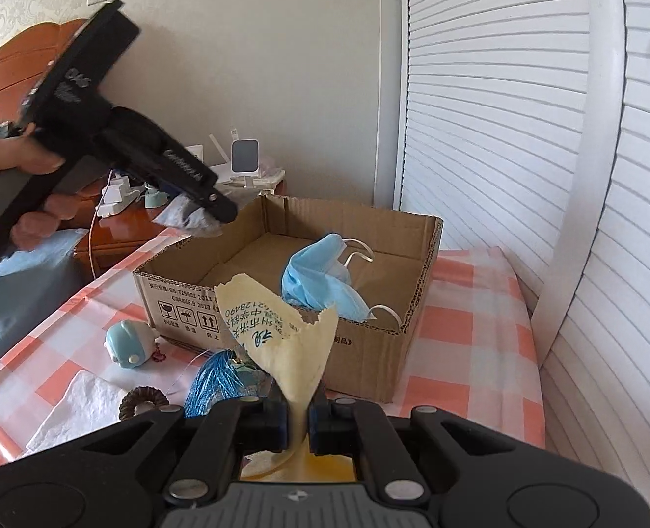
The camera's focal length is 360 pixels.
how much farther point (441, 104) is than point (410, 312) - 17.9 inches
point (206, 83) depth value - 36.1 inches
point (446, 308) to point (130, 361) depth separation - 4.0 inches
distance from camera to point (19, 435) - 8.6 inches
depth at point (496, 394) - 11.2 inches
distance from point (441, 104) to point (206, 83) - 25.1 inches
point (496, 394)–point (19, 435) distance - 17.2 inches
